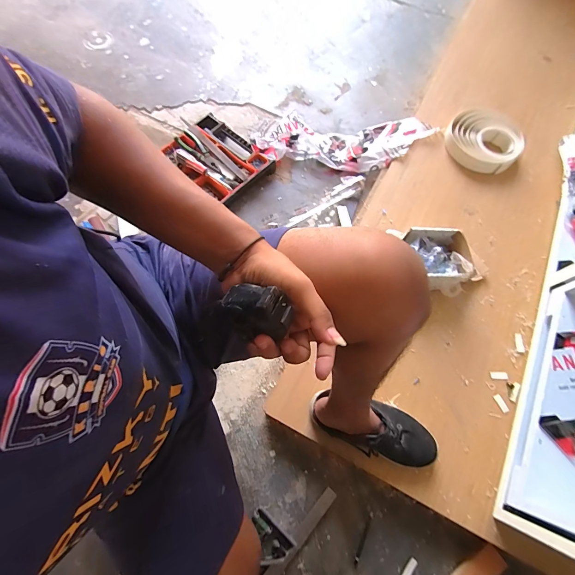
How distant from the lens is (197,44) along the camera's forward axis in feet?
4.061

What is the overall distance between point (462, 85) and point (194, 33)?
3.454 ft

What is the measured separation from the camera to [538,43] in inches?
50.03

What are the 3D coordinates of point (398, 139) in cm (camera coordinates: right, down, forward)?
(34.5, -46.1, 98.3)

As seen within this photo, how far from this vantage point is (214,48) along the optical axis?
122.3 cm

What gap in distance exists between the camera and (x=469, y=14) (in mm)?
1305

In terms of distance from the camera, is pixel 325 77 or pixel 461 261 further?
pixel 325 77

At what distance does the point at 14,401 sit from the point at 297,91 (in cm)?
126.8

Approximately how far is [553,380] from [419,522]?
0.406m

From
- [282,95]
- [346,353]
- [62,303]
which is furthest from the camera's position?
[282,95]

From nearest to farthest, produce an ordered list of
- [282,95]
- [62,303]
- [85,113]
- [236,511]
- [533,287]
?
1. [62,303]
2. [85,113]
3. [236,511]
4. [533,287]
5. [282,95]

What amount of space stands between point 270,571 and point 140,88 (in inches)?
57.82

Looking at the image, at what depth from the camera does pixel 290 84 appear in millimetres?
1153

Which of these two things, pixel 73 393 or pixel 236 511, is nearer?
pixel 73 393

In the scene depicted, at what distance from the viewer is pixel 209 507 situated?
0.457 m

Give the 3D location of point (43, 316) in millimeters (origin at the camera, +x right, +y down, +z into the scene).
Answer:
(-117, 14, 152)

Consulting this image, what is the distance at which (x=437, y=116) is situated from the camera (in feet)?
3.510

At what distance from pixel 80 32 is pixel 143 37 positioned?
0.264 meters

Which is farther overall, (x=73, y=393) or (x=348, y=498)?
(x=348, y=498)

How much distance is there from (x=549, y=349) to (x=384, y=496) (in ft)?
1.537

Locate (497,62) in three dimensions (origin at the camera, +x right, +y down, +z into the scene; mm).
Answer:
(788, -844, 1186)

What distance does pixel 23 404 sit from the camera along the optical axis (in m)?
0.145

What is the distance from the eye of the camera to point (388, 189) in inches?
36.70
